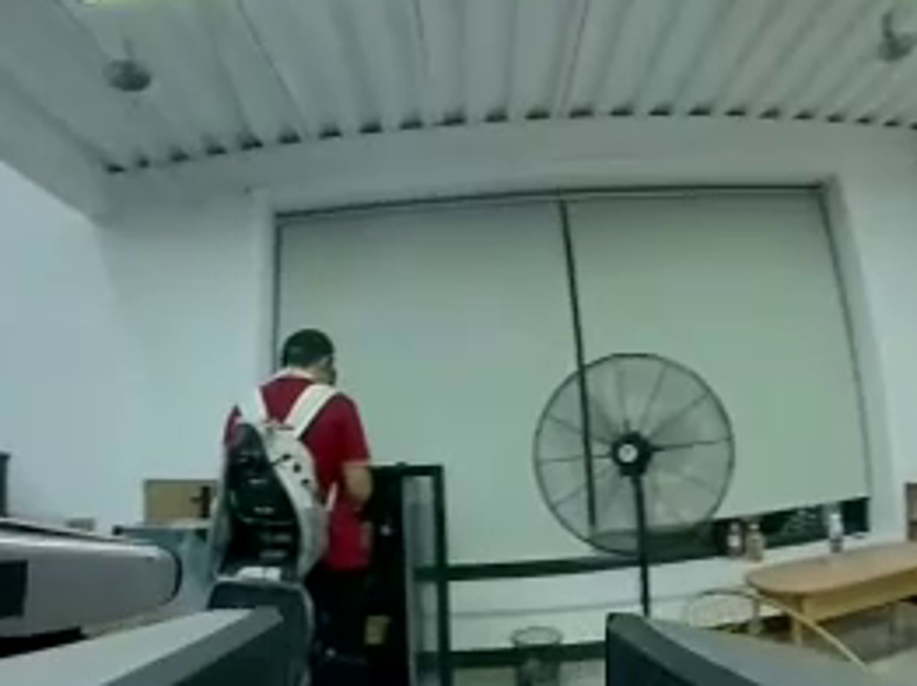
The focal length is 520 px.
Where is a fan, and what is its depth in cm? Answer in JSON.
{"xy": [635, 439], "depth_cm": 196.3}
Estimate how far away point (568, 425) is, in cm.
212.0
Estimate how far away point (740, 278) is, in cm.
280.2
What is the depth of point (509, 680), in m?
2.191
